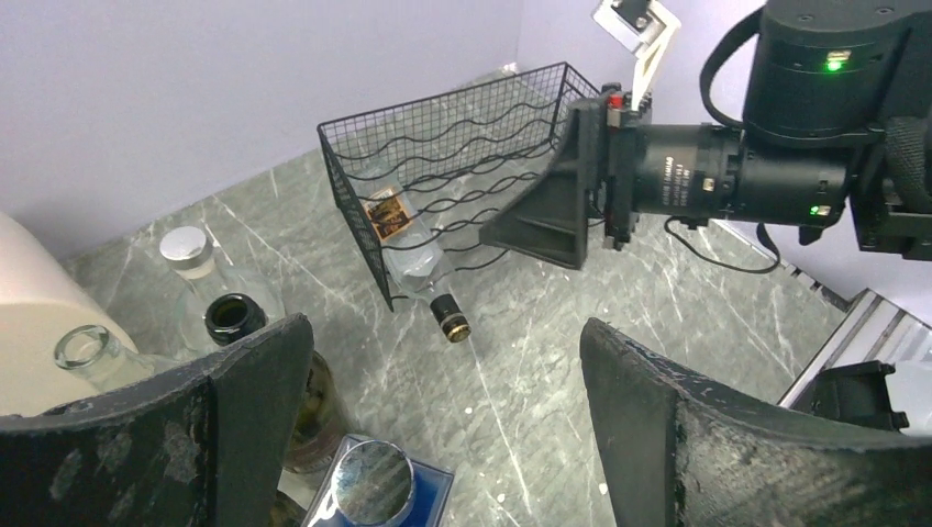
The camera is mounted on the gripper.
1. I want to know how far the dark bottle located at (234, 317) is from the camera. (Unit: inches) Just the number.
10.3
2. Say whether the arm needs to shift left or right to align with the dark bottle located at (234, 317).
left
